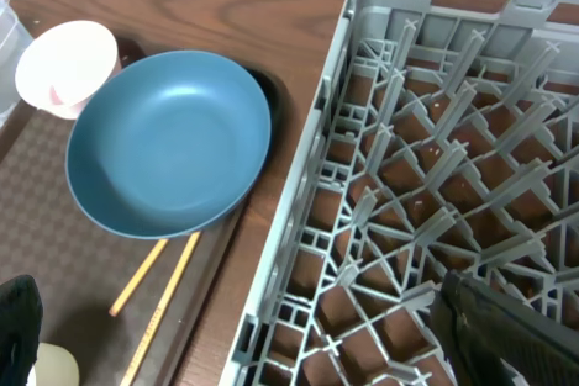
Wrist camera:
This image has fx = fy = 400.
Say the depth of the dark blue bowl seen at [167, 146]. A rough figure will do.
=> 43 cm
can u tell if the dark blue bowl is left or right of gripper
=> left
